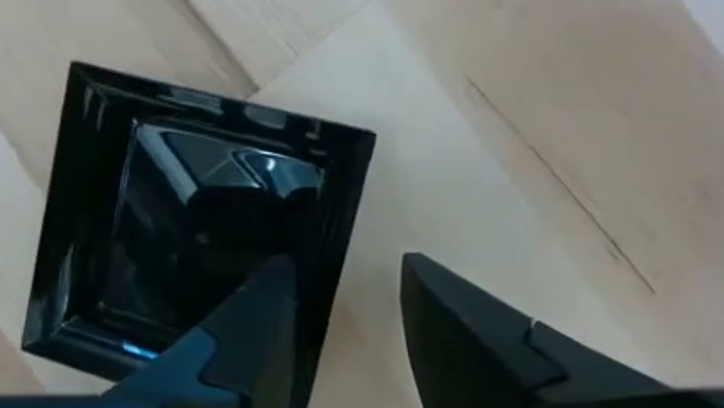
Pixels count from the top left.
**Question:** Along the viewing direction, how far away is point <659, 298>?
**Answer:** 4.5 inches

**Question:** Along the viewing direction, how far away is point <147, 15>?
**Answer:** 4.6 inches

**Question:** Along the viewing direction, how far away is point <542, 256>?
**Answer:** 4.5 inches

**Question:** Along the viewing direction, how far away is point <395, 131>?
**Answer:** 4.5 inches

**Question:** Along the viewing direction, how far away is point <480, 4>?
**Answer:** 4.3 inches

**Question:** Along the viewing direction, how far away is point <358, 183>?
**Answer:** 4.4 inches

